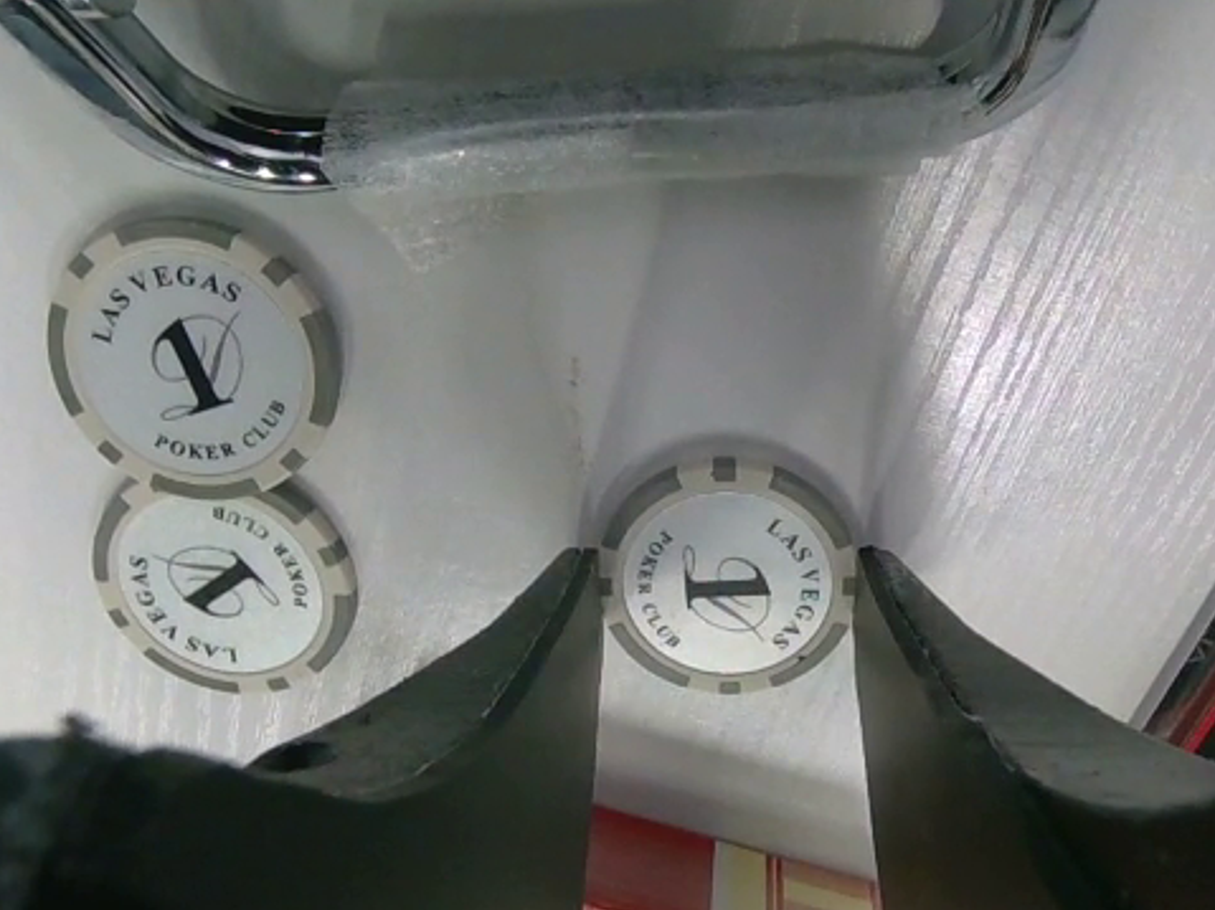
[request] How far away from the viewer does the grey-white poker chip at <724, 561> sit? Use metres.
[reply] About 0.146 metres.
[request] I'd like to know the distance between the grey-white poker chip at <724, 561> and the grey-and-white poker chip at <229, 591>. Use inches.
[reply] About 3.0 inches.
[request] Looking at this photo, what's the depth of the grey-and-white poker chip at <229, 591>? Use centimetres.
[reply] About 15.3 centimetres.
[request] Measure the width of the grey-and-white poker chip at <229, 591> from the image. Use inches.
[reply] About 1.6 inches.
